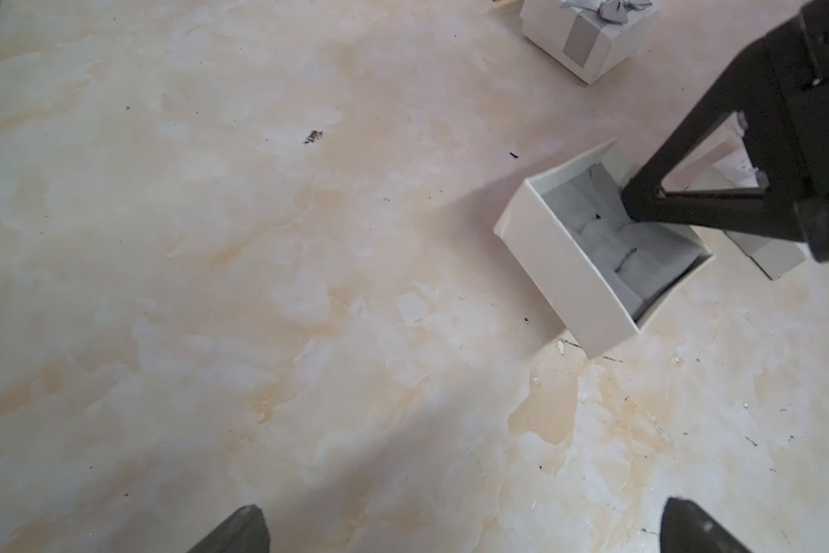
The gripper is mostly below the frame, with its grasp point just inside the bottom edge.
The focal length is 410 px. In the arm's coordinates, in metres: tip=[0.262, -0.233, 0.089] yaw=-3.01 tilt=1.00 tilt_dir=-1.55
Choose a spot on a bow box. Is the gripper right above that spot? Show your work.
Bow box: pixel (588, 15)
Spot straight below the gripper: (427, 537)
Gap right in the picture ≈ 0.095 m
Gap up in the picture ≈ 0.290 m
Picture right, in the arm's axes = (cos(yaw), sin(yaw)) = (cos(-3.01), sin(-3.01)) = (-0.991, -0.131)
Picture up, in the arm's axes = (-sin(yaw), cos(yaw)) = (0.131, -0.991)
Move = gap right × picture right + gap up × picture up = 0.095 × (-0.991, -0.131) + 0.290 × (0.131, -0.991) = (-0.056, -0.300) m
New position = tip + move = (0.262, -0.233) + (-0.056, -0.300) = (0.206, -0.533) m
Distance to move = √((-0.056)² + (-0.300)²) = 0.305 m
Lined up (within 0.02 m)? 0.305 ≥ 0.02, so no
